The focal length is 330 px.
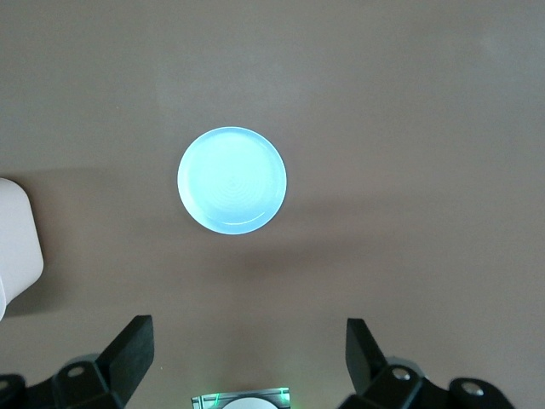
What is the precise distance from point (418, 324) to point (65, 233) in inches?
27.25

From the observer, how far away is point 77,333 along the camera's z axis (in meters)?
0.627

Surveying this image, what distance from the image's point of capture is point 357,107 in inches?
22.24

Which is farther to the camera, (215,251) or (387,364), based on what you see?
(215,251)

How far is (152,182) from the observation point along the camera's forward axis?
57.5 centimetres

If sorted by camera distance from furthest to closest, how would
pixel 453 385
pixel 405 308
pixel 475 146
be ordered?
pixel 405 308 > pixel 475 146 > pixel 453 385

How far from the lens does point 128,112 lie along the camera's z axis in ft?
1.805

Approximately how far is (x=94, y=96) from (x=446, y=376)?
0.859 m

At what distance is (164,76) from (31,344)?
1.853 feet

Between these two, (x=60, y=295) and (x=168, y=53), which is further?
(x=60, y=295)

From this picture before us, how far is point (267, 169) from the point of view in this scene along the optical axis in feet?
1.884

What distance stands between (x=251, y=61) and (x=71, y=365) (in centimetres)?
52.6

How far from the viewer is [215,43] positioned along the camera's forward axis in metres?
0.535

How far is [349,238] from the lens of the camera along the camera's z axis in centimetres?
61.1

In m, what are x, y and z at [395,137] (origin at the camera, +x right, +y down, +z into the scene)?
(0.213, -0.120, 0.578)

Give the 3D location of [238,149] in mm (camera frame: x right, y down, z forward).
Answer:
(-63, -97, 566)

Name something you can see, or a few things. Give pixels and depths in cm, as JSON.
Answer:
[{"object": "pale blue plate", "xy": [231, 179], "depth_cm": 57.6}]

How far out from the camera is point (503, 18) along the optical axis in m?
0.547
